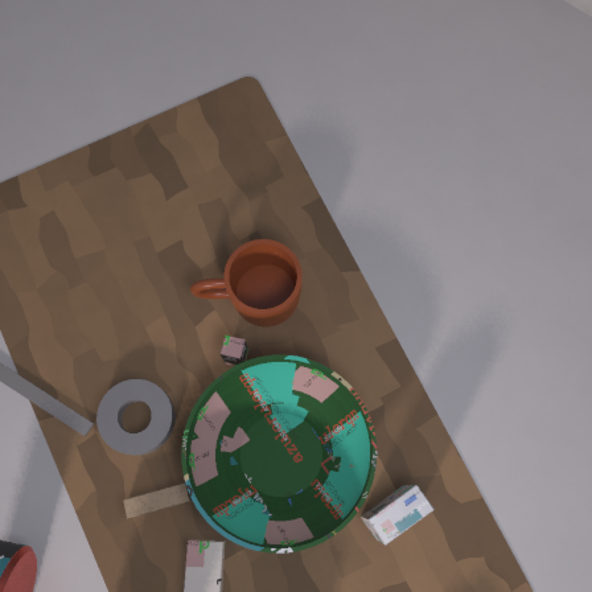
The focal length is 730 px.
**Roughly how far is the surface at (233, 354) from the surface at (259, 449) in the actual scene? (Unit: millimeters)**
Roughly 98 mm.

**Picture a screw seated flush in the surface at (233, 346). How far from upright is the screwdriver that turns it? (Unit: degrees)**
Roughly 0 degrees.

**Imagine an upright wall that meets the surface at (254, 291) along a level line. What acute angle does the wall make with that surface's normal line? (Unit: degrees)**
Roughly 0 degrees.

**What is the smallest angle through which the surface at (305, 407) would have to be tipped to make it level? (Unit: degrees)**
Roughly 50 degrees.

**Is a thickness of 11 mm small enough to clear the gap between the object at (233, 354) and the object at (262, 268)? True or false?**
True.

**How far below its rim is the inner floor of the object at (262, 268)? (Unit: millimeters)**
Roughly 57 mm.

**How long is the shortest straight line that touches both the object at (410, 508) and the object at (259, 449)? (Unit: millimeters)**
Roughly 9 mm.

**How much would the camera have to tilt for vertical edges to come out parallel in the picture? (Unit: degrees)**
Roughly 75 degrees.

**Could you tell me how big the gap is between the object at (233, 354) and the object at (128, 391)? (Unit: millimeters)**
Roughly 62 mm.

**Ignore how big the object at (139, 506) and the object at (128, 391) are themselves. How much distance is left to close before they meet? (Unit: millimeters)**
Roughly 37 mm.

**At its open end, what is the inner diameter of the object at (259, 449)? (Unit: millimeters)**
Roughly 160 mm.

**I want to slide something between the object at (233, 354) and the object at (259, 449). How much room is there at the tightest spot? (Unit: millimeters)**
Roughly 13 mm.

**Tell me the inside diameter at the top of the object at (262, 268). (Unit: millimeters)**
Roughly 63 mm.

